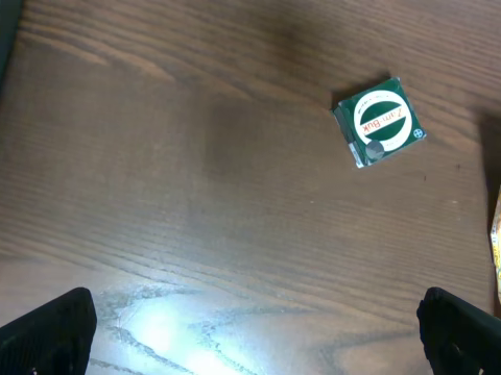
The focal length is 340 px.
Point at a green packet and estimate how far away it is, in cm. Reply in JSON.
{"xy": [380, 126], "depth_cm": 30.5}
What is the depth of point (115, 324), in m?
0.293
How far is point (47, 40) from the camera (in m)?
0.301
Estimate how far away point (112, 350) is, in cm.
29.1
